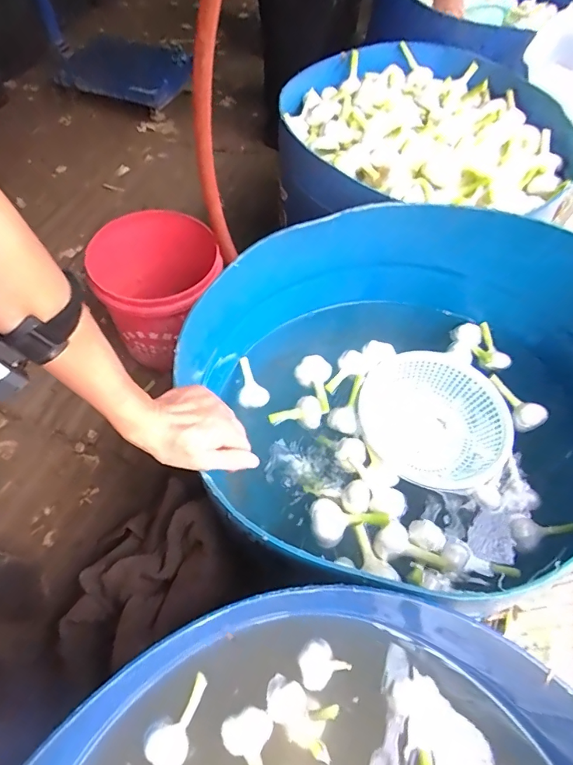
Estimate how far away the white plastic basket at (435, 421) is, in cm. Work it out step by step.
Edge pixels: (358, 421), (513, 421)
Real size ≈ 25.9 cm
Size in the image = 513 - 358 = 155 px
Focal length ≈ 450 px
Distance from the camera = focal length × real size / size in the image = 450 × 25.9 / 155 = 75.2 cm
